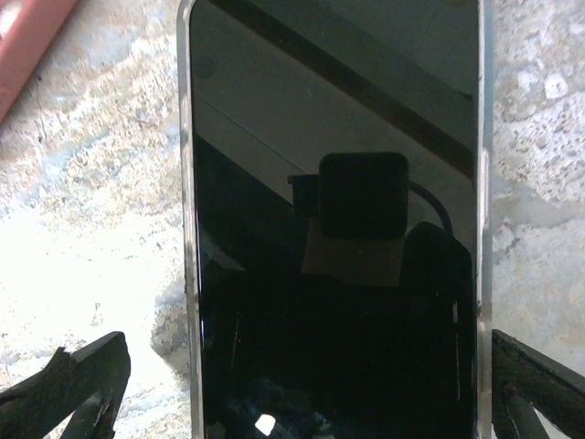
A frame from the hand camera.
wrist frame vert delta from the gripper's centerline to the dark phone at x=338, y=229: 3.3 centimeters up.
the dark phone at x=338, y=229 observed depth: 8.7 centimeters.
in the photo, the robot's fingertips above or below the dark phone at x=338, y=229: Below.
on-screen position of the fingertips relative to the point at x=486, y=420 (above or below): Above.
